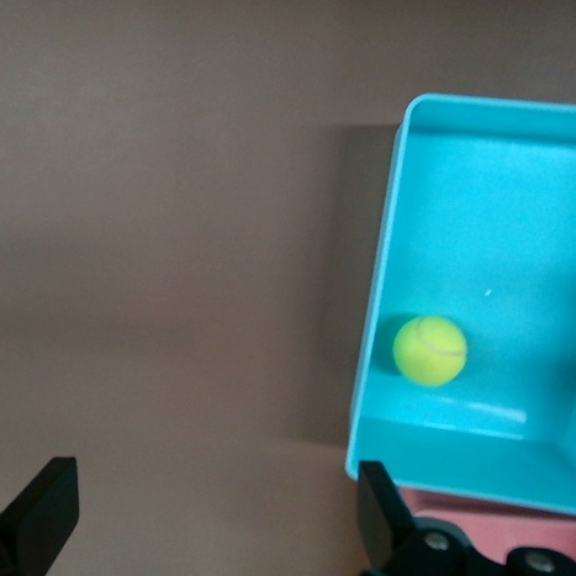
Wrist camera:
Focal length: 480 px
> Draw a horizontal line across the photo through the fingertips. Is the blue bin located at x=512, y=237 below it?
No.
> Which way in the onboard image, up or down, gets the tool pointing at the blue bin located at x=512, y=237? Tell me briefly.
Needs to go up.
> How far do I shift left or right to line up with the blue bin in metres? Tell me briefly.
It's 0.258 m right.
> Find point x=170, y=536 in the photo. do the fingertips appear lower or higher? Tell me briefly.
The fingertips are higher in the photo.
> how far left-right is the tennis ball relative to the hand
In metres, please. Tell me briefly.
It's 0.171 m right.
